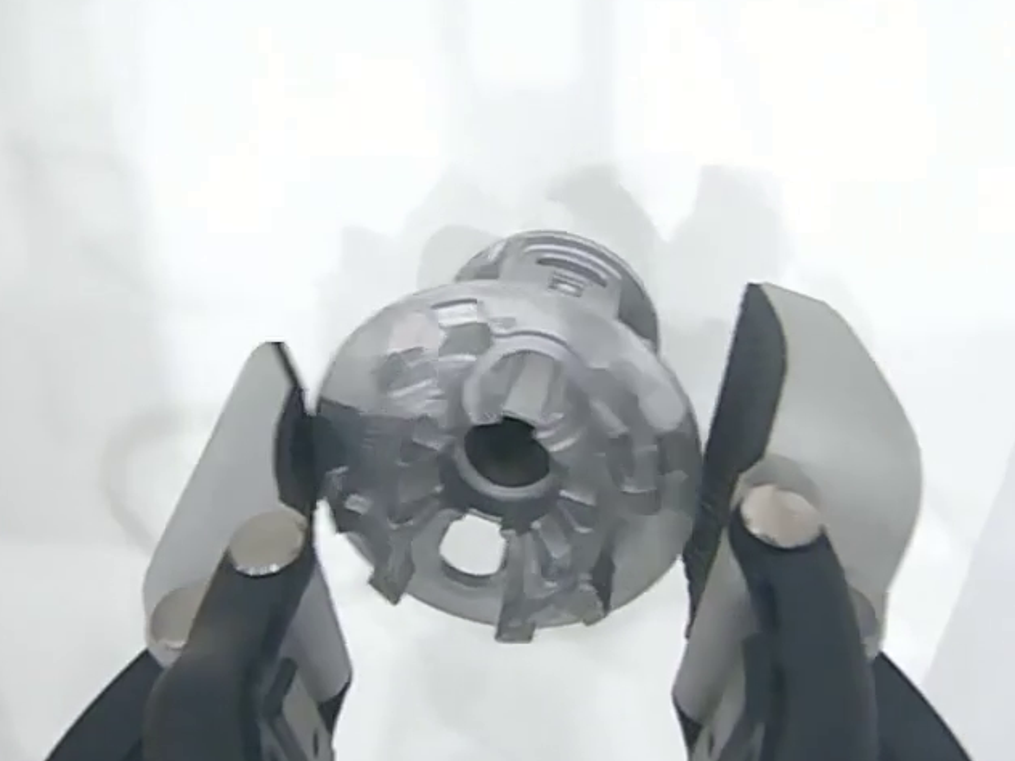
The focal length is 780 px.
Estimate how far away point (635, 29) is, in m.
0.137
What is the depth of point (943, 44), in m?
0.130
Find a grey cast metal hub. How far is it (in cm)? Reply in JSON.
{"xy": [513, 406], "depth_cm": 9.9}
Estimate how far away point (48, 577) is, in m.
0.216
